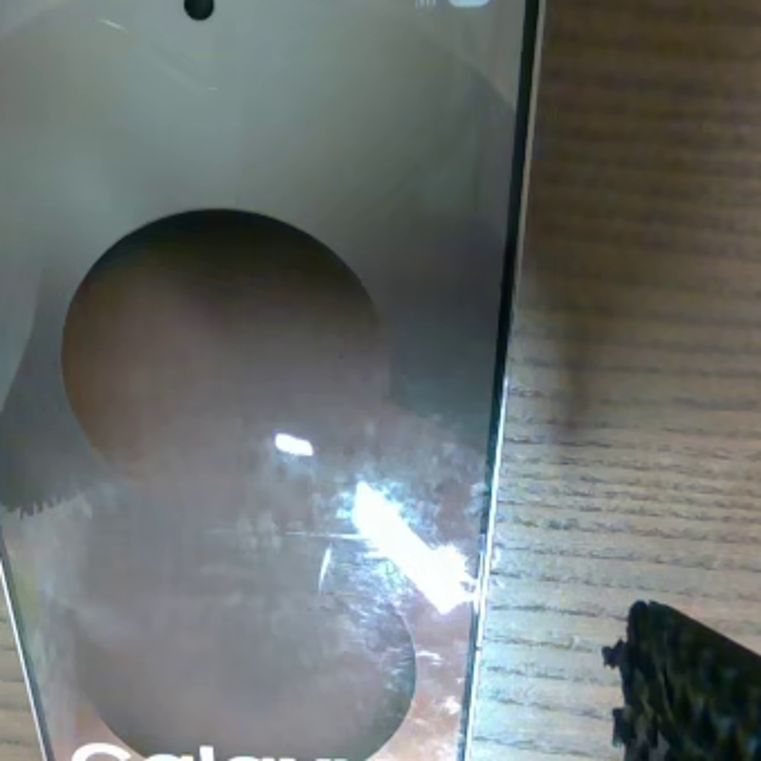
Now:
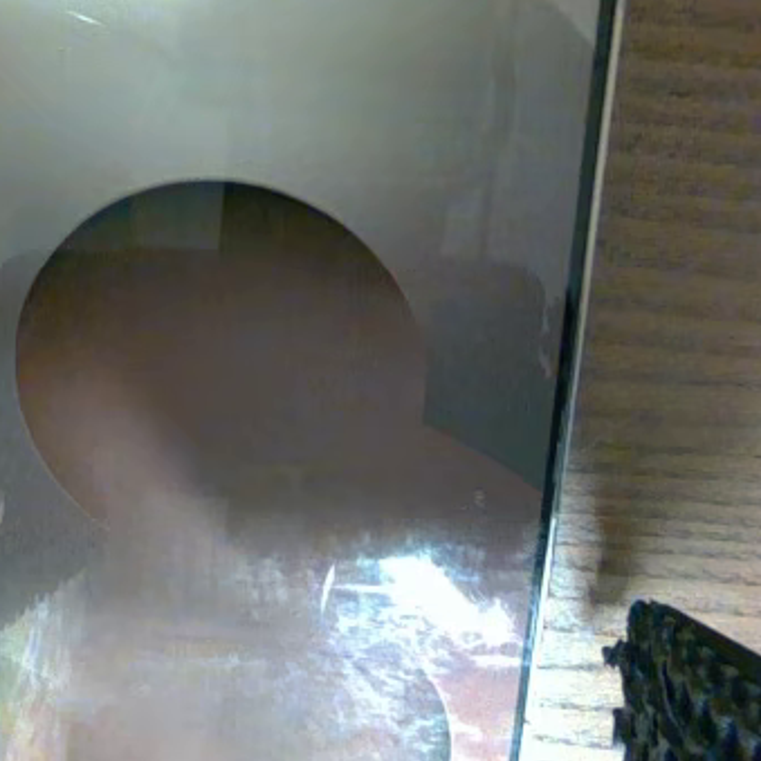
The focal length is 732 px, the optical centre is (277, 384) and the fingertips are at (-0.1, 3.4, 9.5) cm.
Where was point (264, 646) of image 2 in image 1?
[262, 585]
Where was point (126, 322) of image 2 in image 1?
[153, 319]
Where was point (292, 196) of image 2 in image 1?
[281, 220]
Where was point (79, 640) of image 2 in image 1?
[105, 578]
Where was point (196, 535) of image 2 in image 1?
[206, 493]
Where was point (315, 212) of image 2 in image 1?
[300, 232]
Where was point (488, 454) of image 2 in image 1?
[441, 426]
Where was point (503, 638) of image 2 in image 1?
[458, 577]
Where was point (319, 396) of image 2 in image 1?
[307, 379]
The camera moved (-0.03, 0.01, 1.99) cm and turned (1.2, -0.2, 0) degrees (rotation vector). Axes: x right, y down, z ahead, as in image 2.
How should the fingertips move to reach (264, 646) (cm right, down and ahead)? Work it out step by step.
In image 1: (262, 585)
Lens distortion: small
With the camera's turn undone = (262, 585) rotated by (-1.2, 0.2, 0) degrees = (264, 602)
Parallax in y = 602 − 646 = -44 px
Pixels from centre = 602 − 384 = 218 px
Depth = (focal length × move down − pixels from centre × move ahead) ÷ parallax = (732 × 0.01 − 218 × 1.99) ÷ (-44) = (7.32 − 433.82) ÷ (-44) = -426.5 ÷ (-44) = 9.7 cm
Right of the camera = (x − centre x) × depth ÷ focal length = (264 − 277) × 9.7 ÷ 732 = -0.2 cm
Down from the camera = (y − centre y) × depth ÷ focal length = (646 − 384) × 9.7 ÷ 732 = 3.5 cm
Offset = (right, down, depth) − fingertips = (-0.2, 3.5, 9.7) − (-0.1, 3.4, 9.5) = (-0.1, 0.1, 0.2) cm
Would the fingertips close on that exact spot? yes
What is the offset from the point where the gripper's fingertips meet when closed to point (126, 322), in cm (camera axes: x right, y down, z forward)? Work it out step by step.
In image 1: (153, 319)
Lens distortion: small
With the camera's turn undone = (153, 319) rotated by (-1.2, 0.2, 0) degrees = (156, 334)
Parallax in x = 156 − 126 = 30 px
Pixels from centre = 156 − 277 = -121 px
Depth = (focal length × move right − pixels from centre × move ahead) ÷ parallax = (732 × (-0.03) − (-121) × 1.99) ÷ 30 = (-21.96 − (-240.79)) ÷ 30 = 218.83 ÷ 30 = 7.3 cm
Right of the camera = (x − centre x) × depth ÷ focal length = (126 − 277) × 7.3 ÷ 732 = -1.5 cm
Down from the camera = (y − centre y) × depth ÷ focal length = (322 − 384) × 7.3 ÷ 732 = -0.6 cm
Offset = (right, down, depth) − fingertips = (-1.5, -0.6, 7.3) − (-0.1, 3.4, 9.5) = (-1.4, -4.0, -2.2) cm
Would the fingertips close on that exact spot? no
